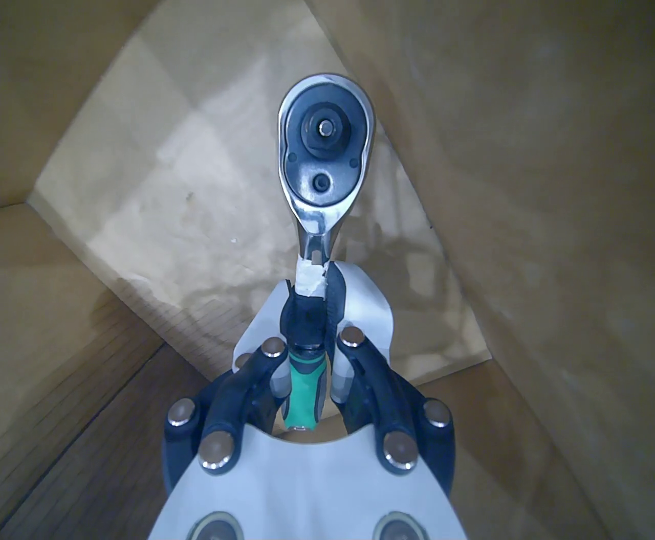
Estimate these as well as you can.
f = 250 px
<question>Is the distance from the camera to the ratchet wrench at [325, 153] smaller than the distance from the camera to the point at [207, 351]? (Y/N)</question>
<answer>Y.</answer>
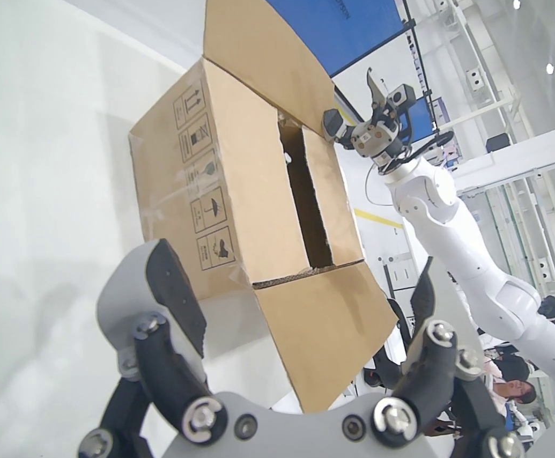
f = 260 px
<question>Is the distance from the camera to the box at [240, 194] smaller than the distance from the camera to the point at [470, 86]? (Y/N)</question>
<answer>Y.</answer>
